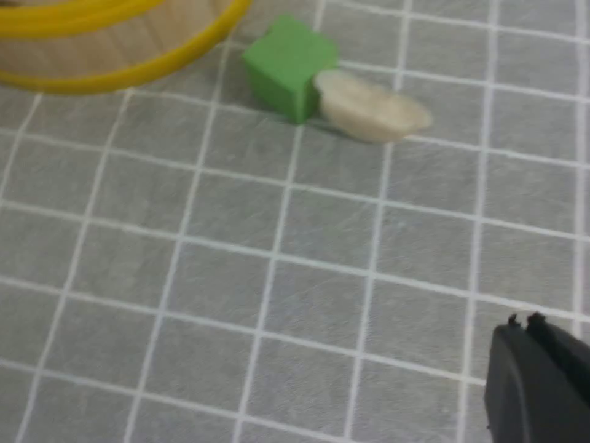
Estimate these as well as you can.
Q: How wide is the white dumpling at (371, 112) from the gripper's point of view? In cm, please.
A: 3 cm
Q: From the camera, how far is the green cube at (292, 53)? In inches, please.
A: 11 in
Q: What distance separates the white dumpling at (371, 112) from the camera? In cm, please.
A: 28 cm
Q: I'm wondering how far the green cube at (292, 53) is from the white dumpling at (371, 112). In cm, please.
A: 5 cm
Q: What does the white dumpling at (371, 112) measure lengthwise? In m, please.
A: 0.05 m
